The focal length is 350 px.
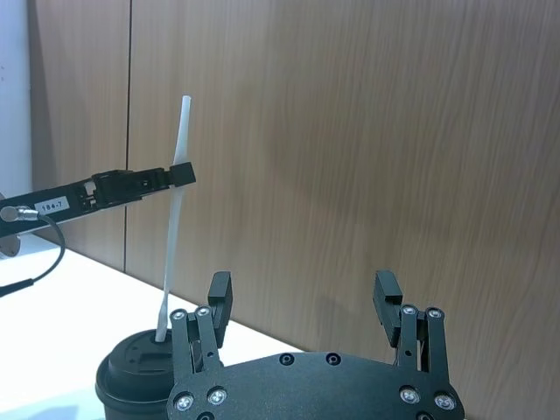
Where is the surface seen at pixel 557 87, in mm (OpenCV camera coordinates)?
(241, -105, 294)

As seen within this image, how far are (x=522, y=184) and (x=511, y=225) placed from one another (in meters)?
0.040

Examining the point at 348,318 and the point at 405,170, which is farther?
the point at 348,318

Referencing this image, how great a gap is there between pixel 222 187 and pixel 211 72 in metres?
0.170

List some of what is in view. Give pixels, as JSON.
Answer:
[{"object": "straw", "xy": [174, 236]}]

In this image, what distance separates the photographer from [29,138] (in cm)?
83.2

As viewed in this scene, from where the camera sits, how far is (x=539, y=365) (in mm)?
329

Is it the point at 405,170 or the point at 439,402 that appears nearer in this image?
the point at 439,402

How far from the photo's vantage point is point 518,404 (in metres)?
0.344

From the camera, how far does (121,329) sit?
0.506m

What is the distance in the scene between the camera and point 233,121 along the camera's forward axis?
0.494m

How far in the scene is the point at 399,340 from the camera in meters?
0.143

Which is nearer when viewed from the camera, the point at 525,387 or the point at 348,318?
the point at 525,387

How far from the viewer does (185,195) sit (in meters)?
0.569

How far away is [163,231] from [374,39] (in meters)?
0.450

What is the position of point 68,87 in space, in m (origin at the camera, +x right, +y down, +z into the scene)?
(-0.441, -0.259, 0.720)

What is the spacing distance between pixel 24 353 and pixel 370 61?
551 mm

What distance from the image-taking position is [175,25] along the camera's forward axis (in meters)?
0.530
